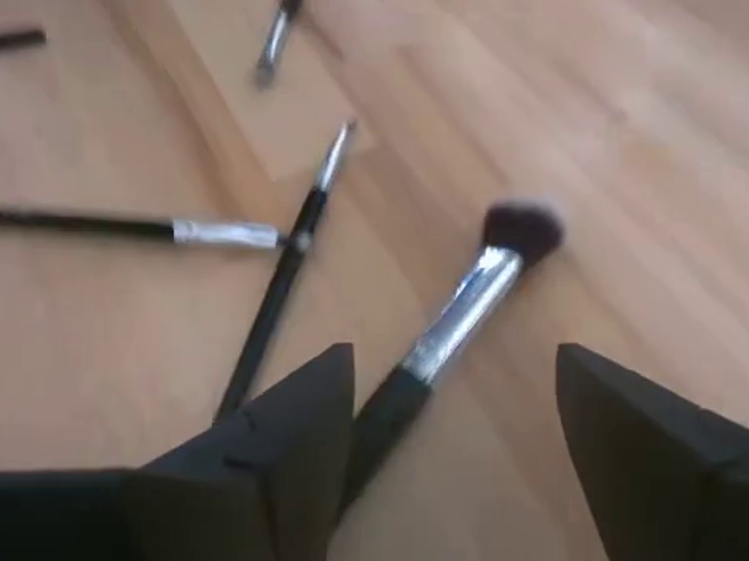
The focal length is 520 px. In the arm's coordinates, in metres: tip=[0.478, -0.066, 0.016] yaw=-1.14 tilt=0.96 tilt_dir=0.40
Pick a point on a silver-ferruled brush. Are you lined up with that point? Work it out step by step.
Silver-ferruled brush: pixel (467, 313)
Spot straight below the gripper: (446, 415)
Error right in the picture ~ 0.006 m
Error up in the picture ~ 0.026 m
Picture right, in the arm's axes = (cos(yaw), sin(yaw)) = (cos(-1.14), sin(-1.14)) = (0.418, -0.909)
Picture up, in the arm's axes = (-sin(yaw), cos(yaw)) = (0.909, 0.418)
Move = error right * picture right + error up * picture up = 0.006 * (0.418, -0.909) + 0.026 * (0.909, 0.418) = (0.026, 0.005) m
New position = tip + move = (0.478, -0.066) + (0.026, 0.005) = (0.504, -0.061) m
Length of the move = sqrt(0.026**2 + 0.005**2) = 0.026 m
Lined up (within 0.02 m)? 0.026 >= 0.02, so no
